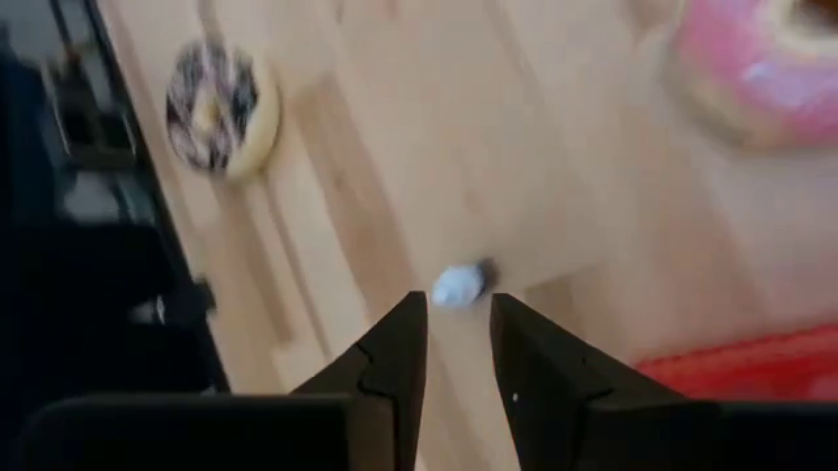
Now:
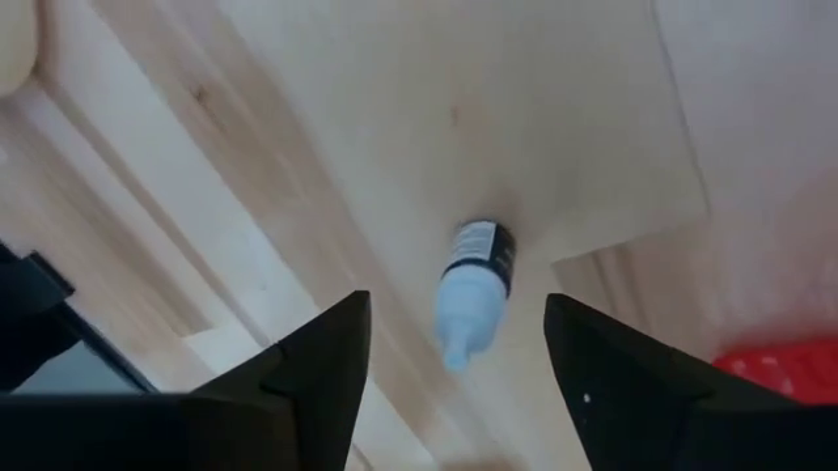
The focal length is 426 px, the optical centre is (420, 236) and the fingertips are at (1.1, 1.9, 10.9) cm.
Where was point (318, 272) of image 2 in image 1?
[378, 291]
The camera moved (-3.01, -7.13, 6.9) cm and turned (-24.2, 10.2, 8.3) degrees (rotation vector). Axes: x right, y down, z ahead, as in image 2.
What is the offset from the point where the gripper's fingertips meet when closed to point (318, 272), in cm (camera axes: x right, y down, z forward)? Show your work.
Match in image 1: (378, 291)
Lens distortion: small
With the camera's turn undone = (378, 291) rotated by (24.2, -10.2, -8.3) degrees = (291, 118)
Parallax in y = 118 - 272 = -154 px
Pixels from centre = 118 - 236 = -118 px
Depth = (focal length * move down - pixels from centre * move ahead) / parallax = (426 * (-7.13) - (-118) * 6.9) / (-154) = (-3037.38 - (-814.2)) / (-154) = -2223.18 / (-154) = 14.4 cm
Right of the camera = (x - centre x) * depth / focal length = (318 - 420) * 14.4 / 426 = -3.4 cm
Down from the camera = (y - centre y) * depth / focal length = (272 - 236) * 14.4 / 426 = 1.2 cm
From the fingertips = (right, down, depth) - fingertips = (-3.4, 1.2, 14.4) - (1.1, 1.9, 10.9) = (-4.5, -0.7, 3.5) cm
If I closed now, would that point be between the fingertips? no
